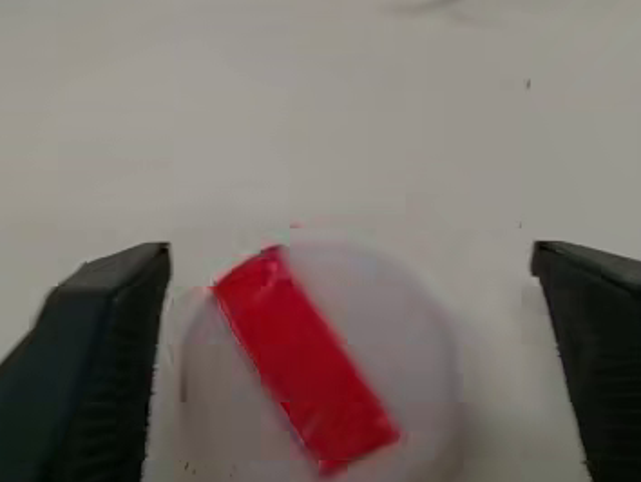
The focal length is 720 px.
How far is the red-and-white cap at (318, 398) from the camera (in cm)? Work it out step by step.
Real span ≈ 3.6 cm
Edges: (181, 398), (459, 398)
Apparent span = 459 - 181 = 278 px
Depth = focal length × real span / apparent span = 720 × 3.6 / 278 = 9.3 cm
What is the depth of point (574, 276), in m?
0.089
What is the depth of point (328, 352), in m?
0.090
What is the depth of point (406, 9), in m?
0.159
